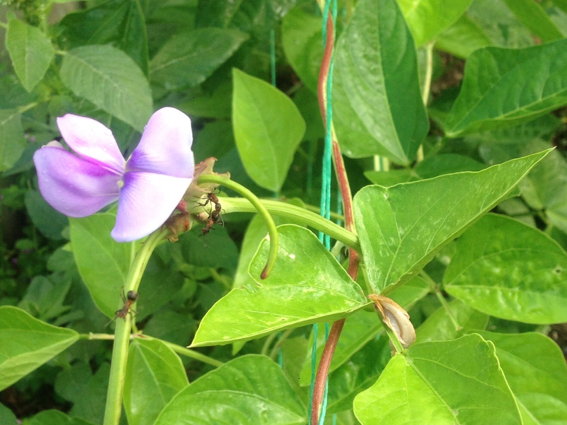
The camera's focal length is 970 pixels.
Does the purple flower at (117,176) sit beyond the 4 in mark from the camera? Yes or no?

Yes.

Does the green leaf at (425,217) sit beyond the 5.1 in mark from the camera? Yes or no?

Yes.

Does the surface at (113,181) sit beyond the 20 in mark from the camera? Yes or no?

No.

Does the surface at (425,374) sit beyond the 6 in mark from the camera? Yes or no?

Yes.

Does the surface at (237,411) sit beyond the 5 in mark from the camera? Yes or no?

Yes.

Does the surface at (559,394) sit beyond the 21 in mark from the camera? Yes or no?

No.

